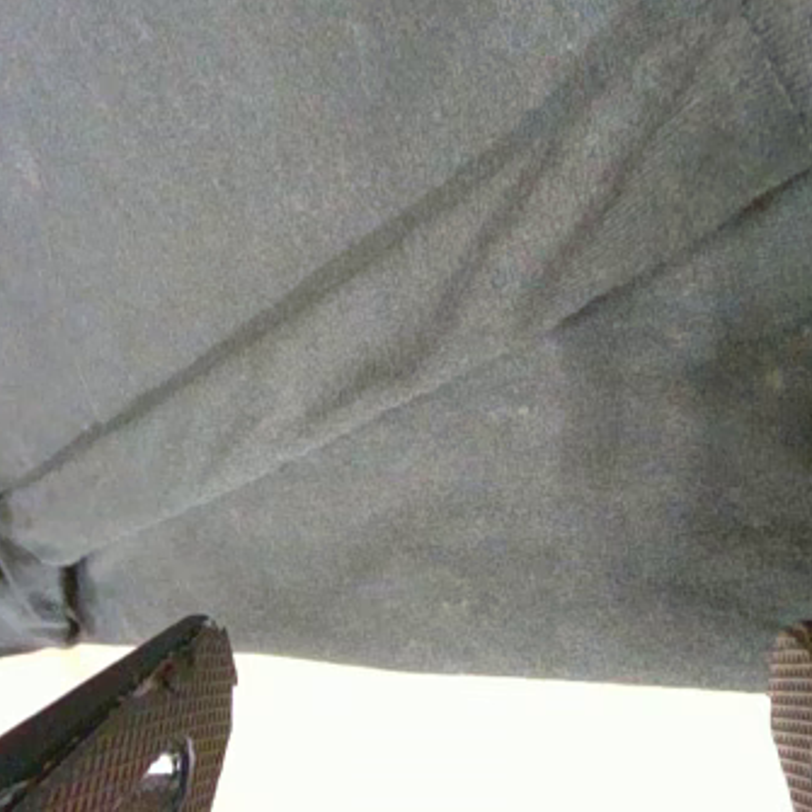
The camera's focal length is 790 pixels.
<question>Vertical offset of the black fabric at (498, 304) w.r.t. gripper axis, tool frame. [inches] Positive means up.</question>
<answer>0.8</answer>
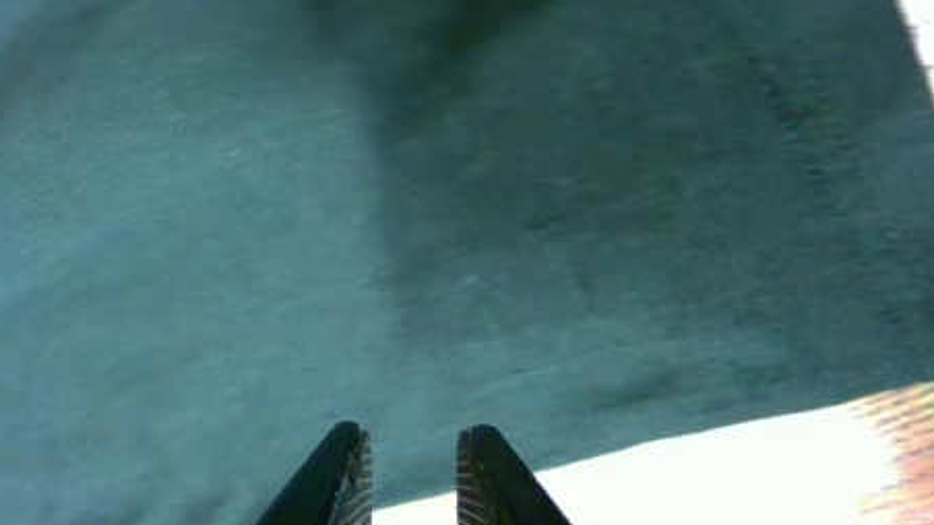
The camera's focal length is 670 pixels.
<question>Vertical offset of the black fabric at (282, 137) w.r.t. gripper axis, tool frame. [inches] Positive means up.</question>
<answer>1.2</answer>
